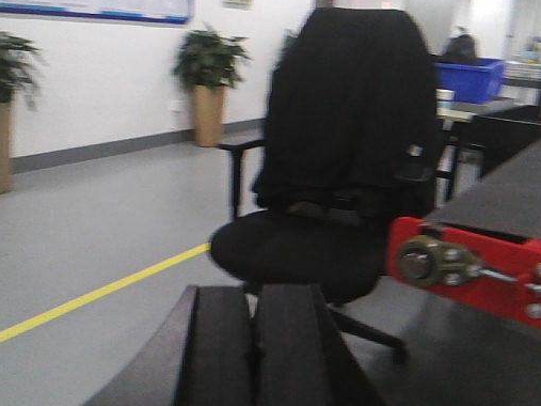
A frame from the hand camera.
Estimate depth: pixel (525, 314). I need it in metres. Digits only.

0.68

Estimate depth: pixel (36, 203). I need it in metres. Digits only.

2.94

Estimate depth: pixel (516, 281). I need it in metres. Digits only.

0.68

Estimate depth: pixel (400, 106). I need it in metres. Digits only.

1.55

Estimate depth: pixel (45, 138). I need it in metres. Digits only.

3.25

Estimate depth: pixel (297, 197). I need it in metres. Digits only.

1.69

